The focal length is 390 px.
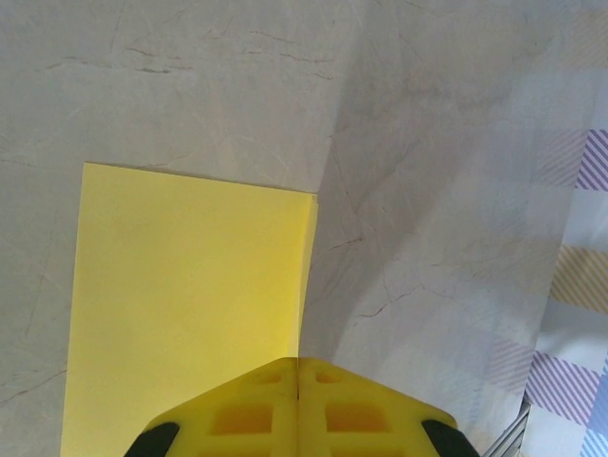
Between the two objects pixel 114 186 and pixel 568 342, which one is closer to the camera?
pixel 114 186

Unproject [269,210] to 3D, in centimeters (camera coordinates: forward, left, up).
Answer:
(15.3, 1.3, 0.7)

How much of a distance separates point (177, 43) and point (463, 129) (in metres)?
0.205

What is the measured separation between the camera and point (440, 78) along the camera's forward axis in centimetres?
22.6

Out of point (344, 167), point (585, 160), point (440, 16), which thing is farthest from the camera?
point (585, 160)

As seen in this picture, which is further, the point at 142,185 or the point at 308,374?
the point at 142,185

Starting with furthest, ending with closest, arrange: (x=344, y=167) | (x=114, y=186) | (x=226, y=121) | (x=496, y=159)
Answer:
(x=496, y=159) > (x=344, y=167) > (x=226, y=121) > (x=114, y=186)

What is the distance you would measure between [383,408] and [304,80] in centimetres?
12.4

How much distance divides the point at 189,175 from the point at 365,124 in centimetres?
9.5

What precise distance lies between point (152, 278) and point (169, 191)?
0.028 meters

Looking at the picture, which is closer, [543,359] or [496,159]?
[496,159]

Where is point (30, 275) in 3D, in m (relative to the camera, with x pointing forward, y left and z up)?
(0.099, 0.072, -0.012)

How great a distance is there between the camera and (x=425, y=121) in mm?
223

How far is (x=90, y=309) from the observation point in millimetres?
111

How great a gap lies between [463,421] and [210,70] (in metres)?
0.418

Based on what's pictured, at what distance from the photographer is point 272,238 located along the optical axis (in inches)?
6.17

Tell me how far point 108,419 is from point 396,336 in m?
0.180

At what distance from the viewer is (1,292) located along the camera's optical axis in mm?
95

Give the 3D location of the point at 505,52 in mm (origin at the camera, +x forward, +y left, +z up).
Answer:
(283, -146, 128)

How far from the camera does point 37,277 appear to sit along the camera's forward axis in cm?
10.0

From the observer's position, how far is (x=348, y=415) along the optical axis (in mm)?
72

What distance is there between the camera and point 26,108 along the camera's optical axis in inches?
3.60

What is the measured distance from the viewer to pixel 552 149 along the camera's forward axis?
1.377 ft
